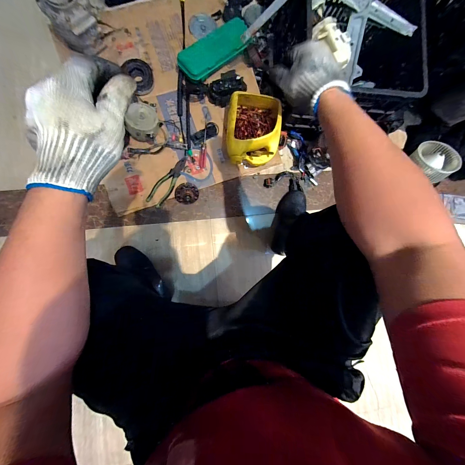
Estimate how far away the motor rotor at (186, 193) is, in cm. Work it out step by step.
Opposite edges: (174, 194), (199, 194)
Actual size across the view ~ 8.7 cm
Size in the image = 199 - 174 = 25 px
Focal length ~ 210 px
Depth = focal length * actual size / size in the image = 210 * 8.7 / 25 = 73.1 cm
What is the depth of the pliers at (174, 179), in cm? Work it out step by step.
Opposite edges: (186, 157), (156, 205)
Actual size across the view ~ 20.2 cm
Size in the image = sqrt((186 - 156)**2 + (205 - 157)**2) = 57 px
Depth = focal length * actual size / size in the image = 210 * 20.2 / 57 = 74.4 cm
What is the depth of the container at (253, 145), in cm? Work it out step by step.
Opposite edges: (253, 94), (253, 167)
Actual size across the view ~ 26.1 cm
Size in the image = 167 - 94 = 73 px
Depth = focal length * actual size / size in the image = 210 * 26.1 / 73 = 75.1 cm
